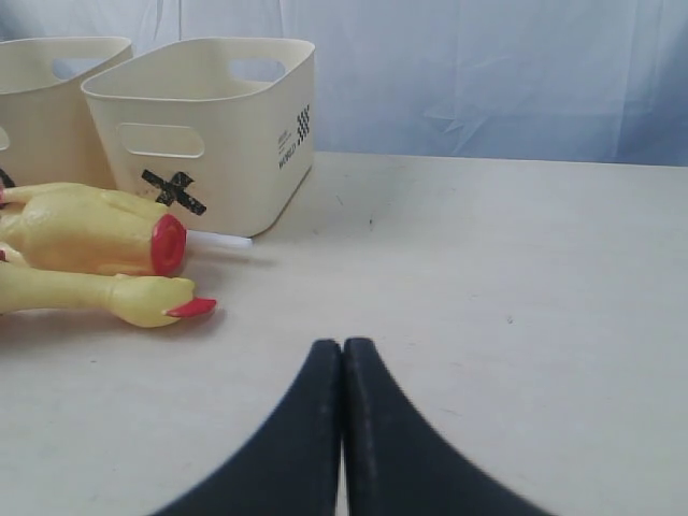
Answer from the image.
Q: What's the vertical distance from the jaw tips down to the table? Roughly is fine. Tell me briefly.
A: I'd estimate 18 centimetres.
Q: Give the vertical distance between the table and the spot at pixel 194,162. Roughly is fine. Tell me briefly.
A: It's 9 centimetres up.
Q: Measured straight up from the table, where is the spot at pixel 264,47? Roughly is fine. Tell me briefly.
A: Its height is 13 centimetres.
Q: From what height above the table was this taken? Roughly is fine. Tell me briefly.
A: It's 28 centimetres up.
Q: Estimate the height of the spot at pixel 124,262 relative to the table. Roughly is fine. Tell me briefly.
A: It's 4 centimetres up.
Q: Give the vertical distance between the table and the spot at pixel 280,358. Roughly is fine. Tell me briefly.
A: Its height is 0 centimetres.
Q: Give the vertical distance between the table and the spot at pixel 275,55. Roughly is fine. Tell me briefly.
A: It's 12 centimetres up.
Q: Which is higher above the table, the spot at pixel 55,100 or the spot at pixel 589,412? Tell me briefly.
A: The spot at pixel 55,100 is higher.
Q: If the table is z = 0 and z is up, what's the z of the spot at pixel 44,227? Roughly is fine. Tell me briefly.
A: Its height is 7 centimetres.
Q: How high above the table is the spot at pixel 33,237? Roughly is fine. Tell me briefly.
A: Its height is 6 centimetres.
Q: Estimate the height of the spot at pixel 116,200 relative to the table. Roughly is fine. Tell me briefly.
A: It's 8 centimetres up.
